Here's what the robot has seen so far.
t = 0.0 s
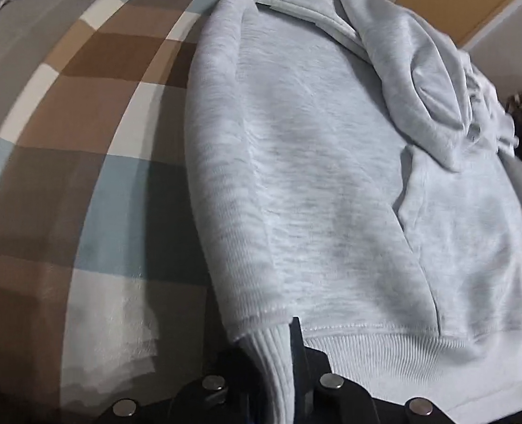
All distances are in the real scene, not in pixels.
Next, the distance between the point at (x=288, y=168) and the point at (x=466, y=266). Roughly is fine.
0.17m
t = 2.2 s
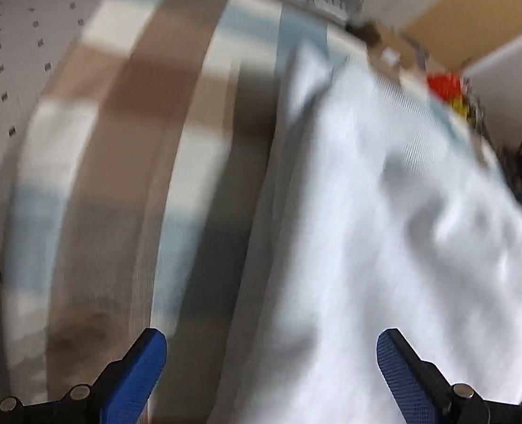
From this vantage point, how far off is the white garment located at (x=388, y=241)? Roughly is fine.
0.18m
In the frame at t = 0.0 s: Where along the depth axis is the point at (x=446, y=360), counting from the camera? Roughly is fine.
0.14m
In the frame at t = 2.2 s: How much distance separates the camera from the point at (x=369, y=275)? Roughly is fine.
0.17m
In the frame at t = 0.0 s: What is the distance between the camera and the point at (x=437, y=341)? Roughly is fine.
0.14m
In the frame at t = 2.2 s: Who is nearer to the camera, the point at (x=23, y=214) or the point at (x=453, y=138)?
The point at (x=23, y=214)
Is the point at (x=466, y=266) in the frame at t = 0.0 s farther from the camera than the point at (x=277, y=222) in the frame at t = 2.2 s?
Yes
